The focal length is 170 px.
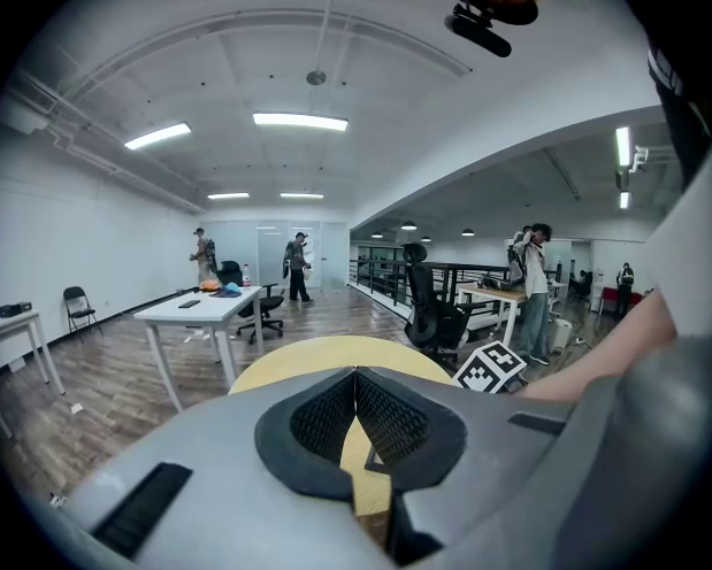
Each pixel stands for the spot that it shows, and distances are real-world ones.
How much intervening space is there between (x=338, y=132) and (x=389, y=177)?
1422 mm

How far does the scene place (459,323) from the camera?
1.20 m

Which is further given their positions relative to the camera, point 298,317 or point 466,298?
point 298,317

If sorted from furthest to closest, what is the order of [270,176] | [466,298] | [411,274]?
[270,176]
[466,298]
[411,274]

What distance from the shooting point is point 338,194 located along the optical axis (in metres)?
5.67

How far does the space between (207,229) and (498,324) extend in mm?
8001

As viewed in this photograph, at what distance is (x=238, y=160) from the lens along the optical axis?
11.439 feet

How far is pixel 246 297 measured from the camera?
45.48 inches

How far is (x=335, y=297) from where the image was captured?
470.7 centimetres

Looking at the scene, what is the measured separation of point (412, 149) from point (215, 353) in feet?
13.05

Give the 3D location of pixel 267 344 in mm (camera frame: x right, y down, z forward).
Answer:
(-1096, 738, 1964)

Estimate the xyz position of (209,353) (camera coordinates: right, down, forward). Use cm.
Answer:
(-167.7, 79.4, 158.1)

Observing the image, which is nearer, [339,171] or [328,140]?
[328,140]

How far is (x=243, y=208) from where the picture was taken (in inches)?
191.13

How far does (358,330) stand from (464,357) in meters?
1.46

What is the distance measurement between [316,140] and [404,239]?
4.63 meters

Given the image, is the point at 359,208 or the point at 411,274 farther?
the point at 359,208

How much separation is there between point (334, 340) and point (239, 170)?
593.3cm

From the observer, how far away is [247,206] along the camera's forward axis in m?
4.89

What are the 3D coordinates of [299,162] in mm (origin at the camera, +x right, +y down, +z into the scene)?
(-1534, -3339, 4026)

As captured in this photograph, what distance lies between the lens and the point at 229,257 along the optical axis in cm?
492.1

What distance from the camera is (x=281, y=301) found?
2290 mm

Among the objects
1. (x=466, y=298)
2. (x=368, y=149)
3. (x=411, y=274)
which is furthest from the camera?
(x=368, y=149)
